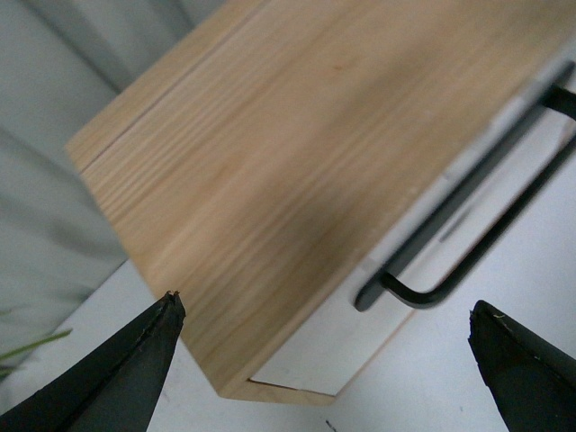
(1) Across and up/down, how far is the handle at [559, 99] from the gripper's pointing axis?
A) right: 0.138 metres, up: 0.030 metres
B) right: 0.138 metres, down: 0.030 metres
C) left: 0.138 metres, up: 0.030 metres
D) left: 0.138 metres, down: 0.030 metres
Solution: A)
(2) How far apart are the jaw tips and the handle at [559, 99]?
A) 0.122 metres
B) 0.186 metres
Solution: B)
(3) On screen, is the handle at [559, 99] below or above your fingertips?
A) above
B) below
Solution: A)
